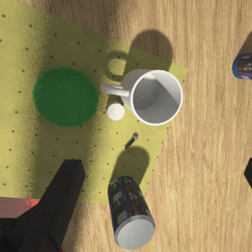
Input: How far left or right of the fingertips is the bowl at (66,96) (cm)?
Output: 14.6 cm to the left.
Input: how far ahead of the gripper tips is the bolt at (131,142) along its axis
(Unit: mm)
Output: ~208 mm.
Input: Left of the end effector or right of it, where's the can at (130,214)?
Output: Left.
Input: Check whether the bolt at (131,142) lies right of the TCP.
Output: No.
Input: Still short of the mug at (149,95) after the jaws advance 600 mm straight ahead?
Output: No.
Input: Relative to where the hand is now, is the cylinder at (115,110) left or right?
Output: Left.
